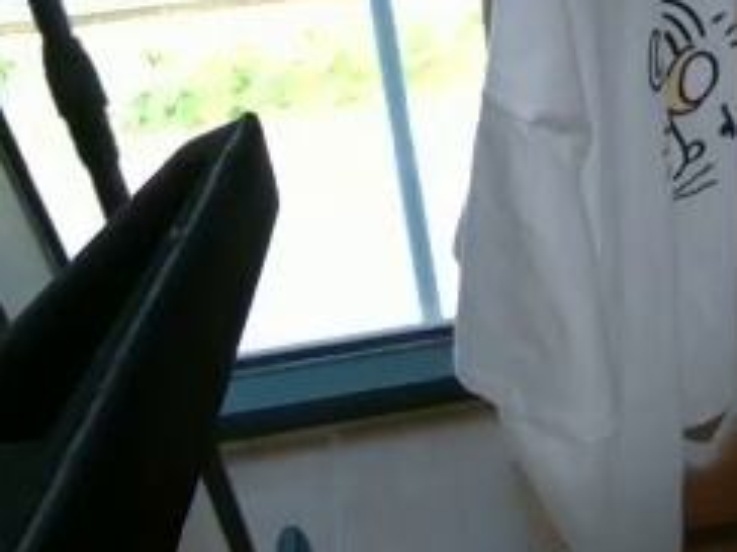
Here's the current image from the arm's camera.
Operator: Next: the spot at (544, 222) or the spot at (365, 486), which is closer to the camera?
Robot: The spot at (544, 222).
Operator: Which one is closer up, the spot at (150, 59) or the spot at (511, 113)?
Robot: The spot at (511, 113).
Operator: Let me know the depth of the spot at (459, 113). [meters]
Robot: 1.27 m.
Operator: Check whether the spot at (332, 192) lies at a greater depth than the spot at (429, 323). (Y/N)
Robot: N.
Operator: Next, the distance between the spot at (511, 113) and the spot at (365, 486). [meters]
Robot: 1.11 m.
